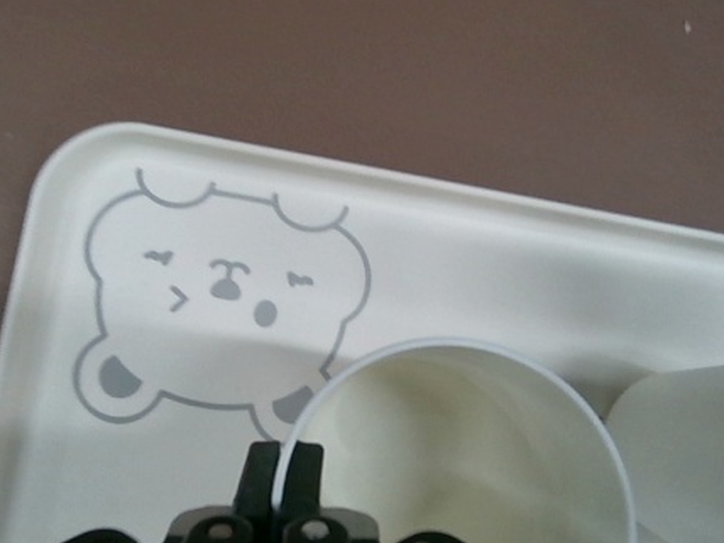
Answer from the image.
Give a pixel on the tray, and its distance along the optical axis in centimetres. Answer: (540, 269), 25.6 cm
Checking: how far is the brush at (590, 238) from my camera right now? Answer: There isn't a brush in this view.
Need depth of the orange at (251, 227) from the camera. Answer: I can't find the orange in this picture.
